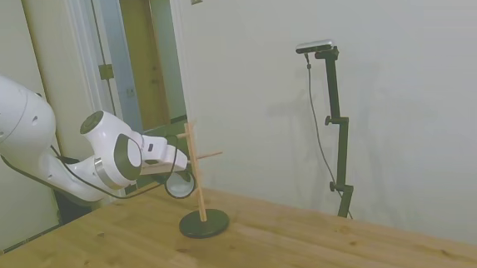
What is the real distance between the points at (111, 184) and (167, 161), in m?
0.162
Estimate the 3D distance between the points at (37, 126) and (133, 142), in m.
0.245
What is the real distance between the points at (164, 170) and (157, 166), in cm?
2.3
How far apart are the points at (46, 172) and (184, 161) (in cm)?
32.6
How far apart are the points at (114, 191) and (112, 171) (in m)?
0.063
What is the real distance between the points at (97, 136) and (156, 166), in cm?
20.7
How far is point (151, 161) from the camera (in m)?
0.796
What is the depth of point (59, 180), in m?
0.674
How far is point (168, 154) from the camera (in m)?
0.812
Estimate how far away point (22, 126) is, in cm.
49.5
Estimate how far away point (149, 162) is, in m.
0.803
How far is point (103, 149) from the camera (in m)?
0.689
